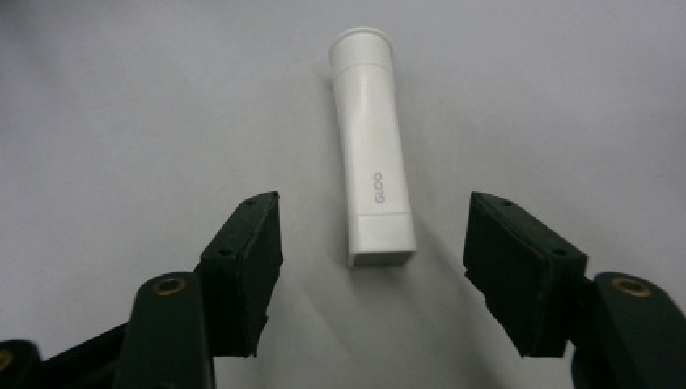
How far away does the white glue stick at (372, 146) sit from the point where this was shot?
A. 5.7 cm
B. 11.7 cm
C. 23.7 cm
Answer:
B
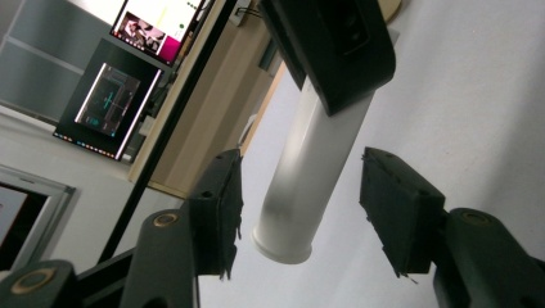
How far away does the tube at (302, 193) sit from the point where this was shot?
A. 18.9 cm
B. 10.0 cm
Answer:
B
